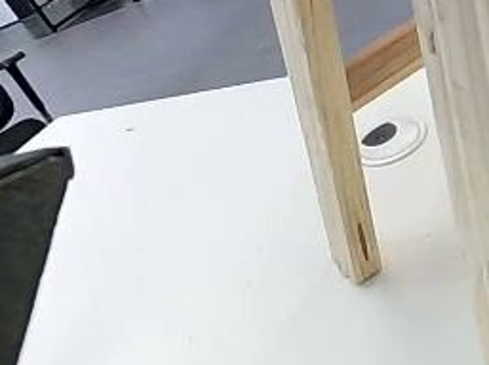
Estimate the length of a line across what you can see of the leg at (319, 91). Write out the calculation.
True span ~ 2.8 cm
Edges: (295, 97), (347, 86)
Span in the image = sqrt((347 - 295)**2 + (97 - 86)**2) = 53 px
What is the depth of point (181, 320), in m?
0.396
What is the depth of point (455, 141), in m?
0.146
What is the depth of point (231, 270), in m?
0.413
